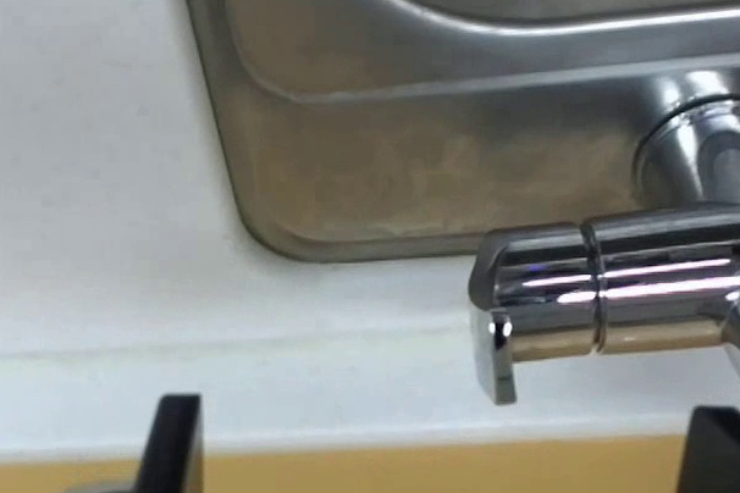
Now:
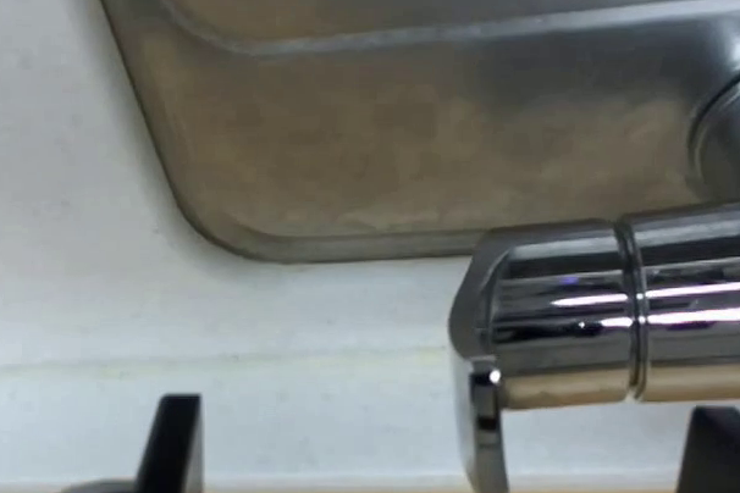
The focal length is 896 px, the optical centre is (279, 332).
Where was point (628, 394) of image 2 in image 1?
[592, 348]
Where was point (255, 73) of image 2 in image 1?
[311, 116]
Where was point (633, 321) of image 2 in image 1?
[595, 294]
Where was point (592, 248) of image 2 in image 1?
[565, 242]
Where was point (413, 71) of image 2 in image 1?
[429, 114]
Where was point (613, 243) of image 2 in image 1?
[580, 238]
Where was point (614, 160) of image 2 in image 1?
[579, 179]
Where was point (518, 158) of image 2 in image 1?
[506, 178]
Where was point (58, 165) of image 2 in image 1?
[153, 186]
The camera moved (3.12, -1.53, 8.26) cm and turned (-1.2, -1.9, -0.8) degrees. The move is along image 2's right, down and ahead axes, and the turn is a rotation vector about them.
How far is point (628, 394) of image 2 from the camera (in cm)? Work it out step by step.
Same point in image 1: (592, 348)
Lens distortion: small
Corrected for the turn = (592, 348) rotated by (1.2, 1.9, 0.8) degrees = (626, 334)
Disparity in y = 334 - 394 = -60 px
Pixels from centre = 334 - 332 = 2 px
Depth = (focal length * move down - pixels from centre * move ahead) / disparity = (896 * (-1.53) - 2 * 8.26) / (-60) = (-1370.88 - 16.52) / (-60) = -1387.4 / (-60) = 23.1 cm
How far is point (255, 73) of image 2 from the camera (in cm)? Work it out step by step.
Same point in image 1: (311, 116)
Lens distortion: small
Corrected for the turn = (311, 116) rotated by (1.2, 1.9, 0.8) degrees = (344, 96)
Disparity in x = 344 - 255 = 89 px
Pixels from centre = 344 - 279 = 65 px
Depth = (focal length * move right - pixels from centre * move ahead) / disparity = (896 * 3.12 - 65 * 8.26) / 89 = (2795.52 - 536.9) / 89 = 2258.62 / 89 = 25.4 cm
